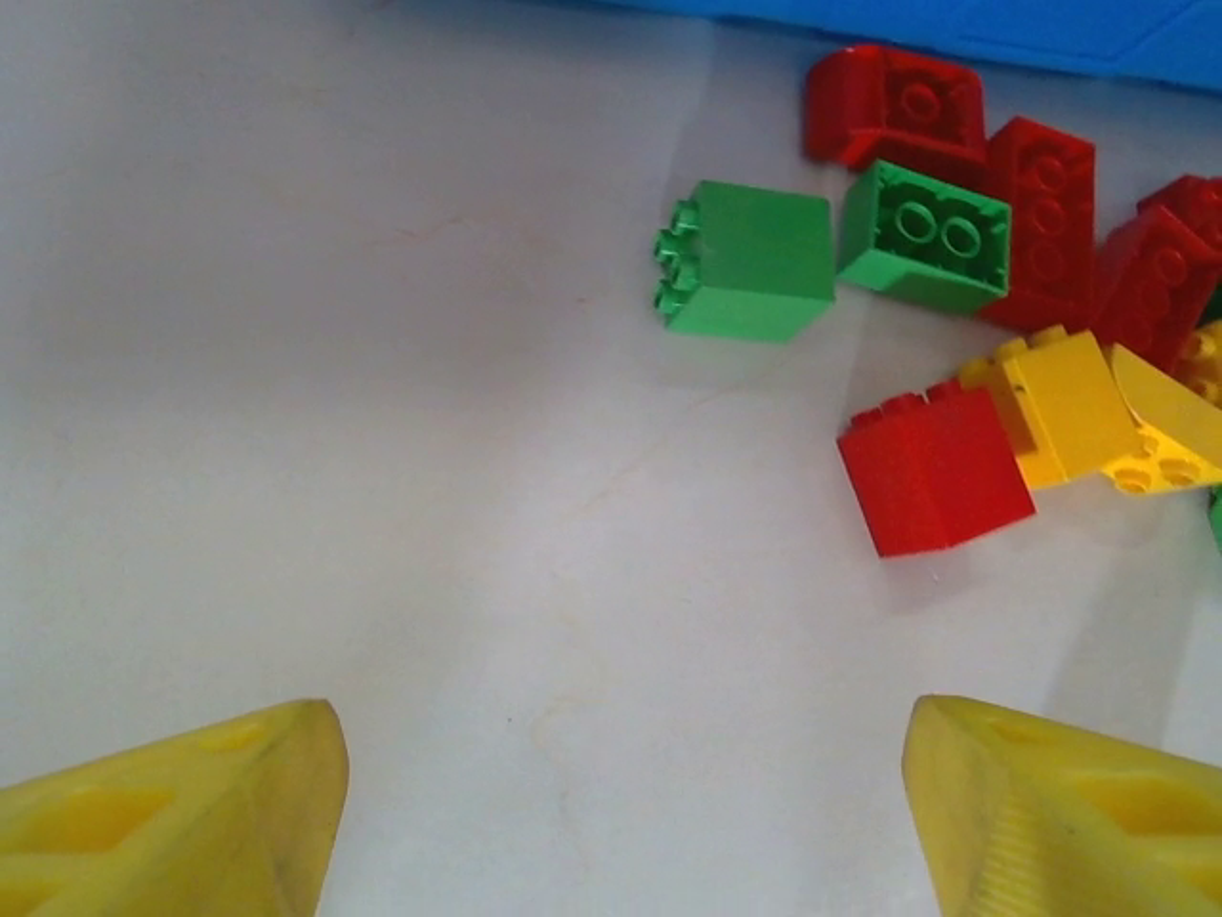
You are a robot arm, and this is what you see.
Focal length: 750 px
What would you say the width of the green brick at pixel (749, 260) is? 5.0 centimetres
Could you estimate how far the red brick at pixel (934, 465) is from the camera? 19.8 centimetres
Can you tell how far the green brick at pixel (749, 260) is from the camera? 19.7 centimetres
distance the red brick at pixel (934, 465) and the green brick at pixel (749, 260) 7.3 centimetres
